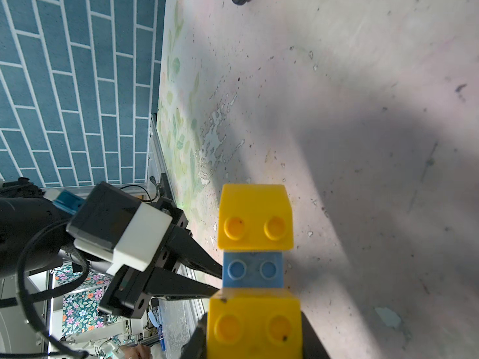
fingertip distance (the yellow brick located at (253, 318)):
2.5 cm
